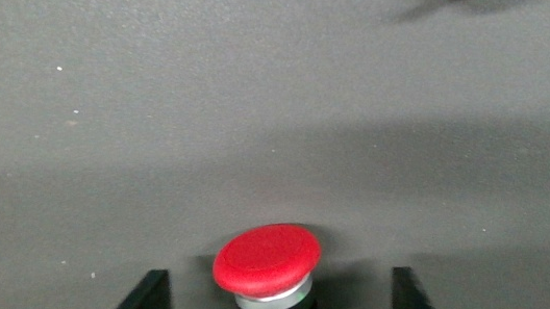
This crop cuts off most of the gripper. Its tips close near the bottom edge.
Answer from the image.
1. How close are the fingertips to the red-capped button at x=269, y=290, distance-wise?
The red-capped button at x=269, y=290 is 3.5 cm away.
